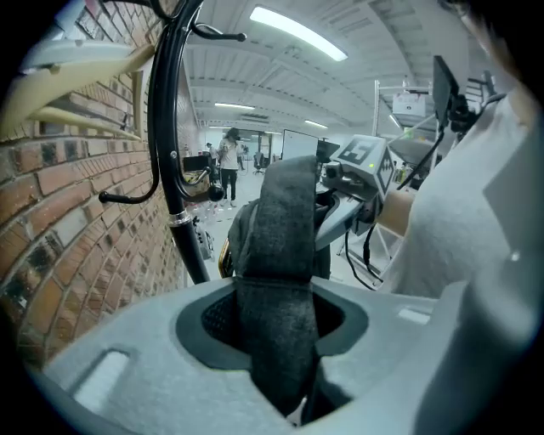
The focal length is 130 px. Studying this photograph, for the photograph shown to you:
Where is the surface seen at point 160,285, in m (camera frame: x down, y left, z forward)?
(0.393, 0.639, 0.543)

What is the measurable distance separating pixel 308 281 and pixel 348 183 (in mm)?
147

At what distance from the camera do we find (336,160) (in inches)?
7.00

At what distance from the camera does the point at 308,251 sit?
89 millimetres

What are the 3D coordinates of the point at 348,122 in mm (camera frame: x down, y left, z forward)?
(-3615, -2954, 3844)

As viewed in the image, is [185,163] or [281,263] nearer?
[281,263]

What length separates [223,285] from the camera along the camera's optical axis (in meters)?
0.082

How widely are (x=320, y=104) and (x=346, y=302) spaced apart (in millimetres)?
4900

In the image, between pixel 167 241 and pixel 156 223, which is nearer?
pixel 156 223

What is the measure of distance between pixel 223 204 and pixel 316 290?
9.424 feet

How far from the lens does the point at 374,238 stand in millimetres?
1371

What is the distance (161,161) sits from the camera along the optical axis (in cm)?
16.3

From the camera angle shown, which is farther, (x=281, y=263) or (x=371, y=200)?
(x=371, y=200)

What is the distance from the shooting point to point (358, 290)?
0.067m

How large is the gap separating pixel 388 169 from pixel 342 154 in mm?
71

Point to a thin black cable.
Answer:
(367, 256)

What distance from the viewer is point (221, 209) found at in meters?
2.479

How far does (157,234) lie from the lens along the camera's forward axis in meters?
0.668
